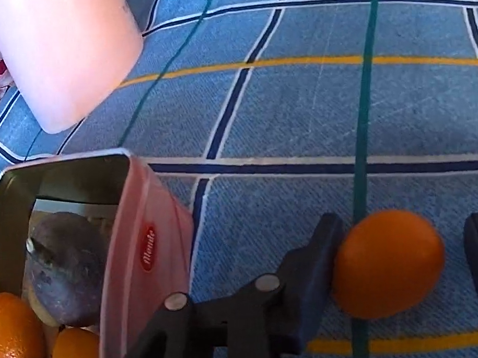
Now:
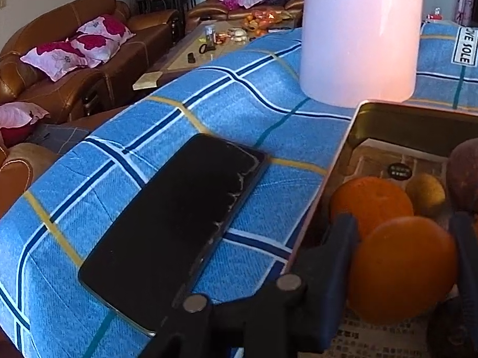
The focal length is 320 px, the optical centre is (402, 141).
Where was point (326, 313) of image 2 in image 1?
on the gripper
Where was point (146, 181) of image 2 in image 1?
out of view
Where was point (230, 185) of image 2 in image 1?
out of view
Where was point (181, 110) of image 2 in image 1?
out of view
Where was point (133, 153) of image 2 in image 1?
out of view
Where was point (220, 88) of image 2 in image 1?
out of view
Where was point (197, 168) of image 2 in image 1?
out of view
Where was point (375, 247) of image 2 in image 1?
moved
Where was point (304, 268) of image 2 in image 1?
on the gripper
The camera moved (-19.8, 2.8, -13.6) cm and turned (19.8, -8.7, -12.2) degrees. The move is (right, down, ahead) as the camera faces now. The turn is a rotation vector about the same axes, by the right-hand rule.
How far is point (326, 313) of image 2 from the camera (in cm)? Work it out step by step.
Same point in image 1: it moves with the camera, so can't triangulate
Depth by eye ≈ 6.9 cm
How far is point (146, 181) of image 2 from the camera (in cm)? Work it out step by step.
Same point in image 1: out of view, so can't triangulate
Depth by eye ≈ 17.2 cm
